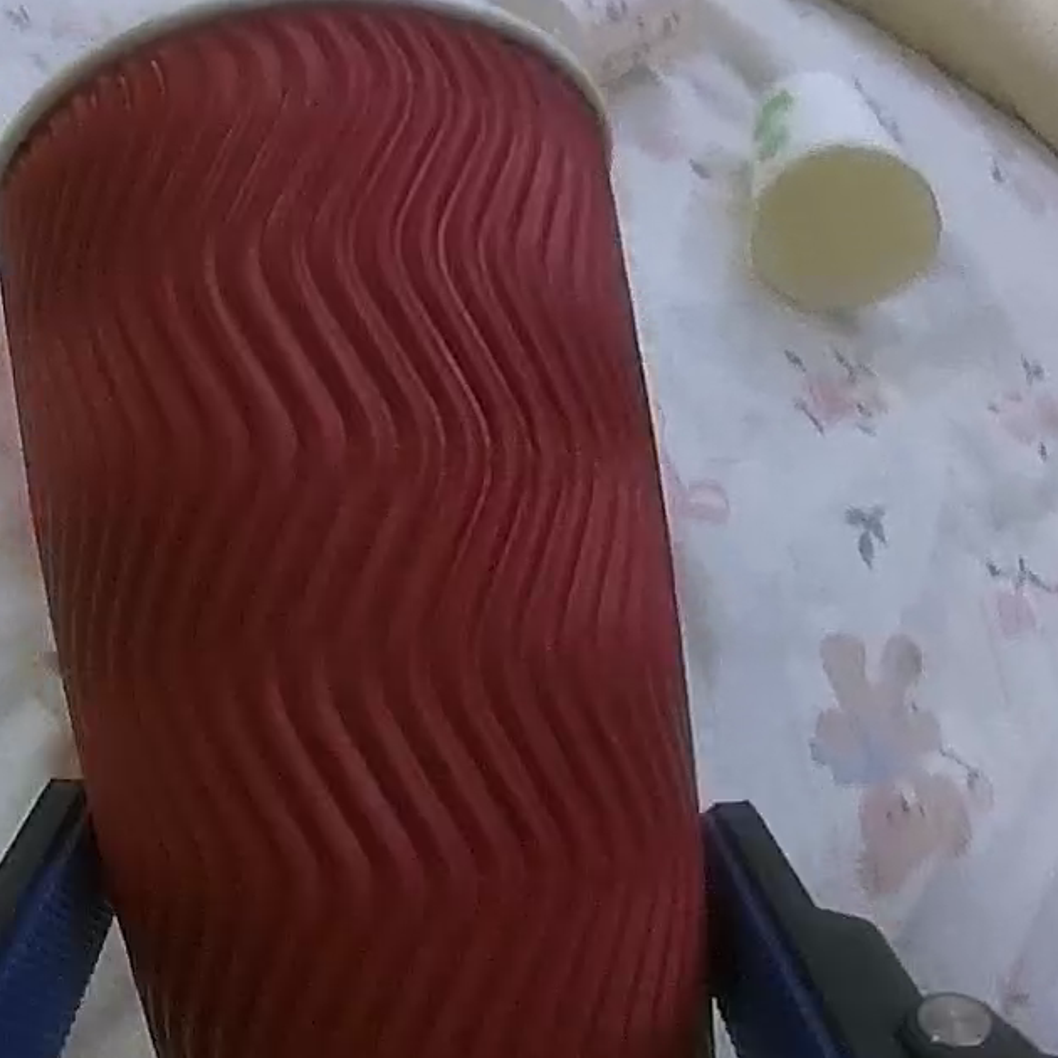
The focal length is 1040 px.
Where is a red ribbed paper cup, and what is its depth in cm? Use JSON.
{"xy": [361, 612], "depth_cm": 8.7}
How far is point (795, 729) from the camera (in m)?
0.270
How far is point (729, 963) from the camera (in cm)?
9.7
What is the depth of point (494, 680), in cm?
8.8
